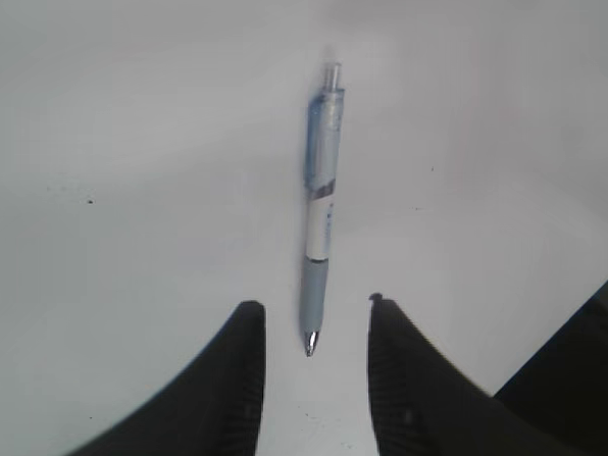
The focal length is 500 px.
The camera's distance to pixel x=3, y=366 comes out to 25.6 cm.
Along the camera's viewing axis, pixel x=233, y=16 is 21.9 cm out.
The distance between the lens and pixel x=446, y=196 is 25.8 cm.
The camera's distance to pixel x=283, y=42 comes out to 22.4 cm.
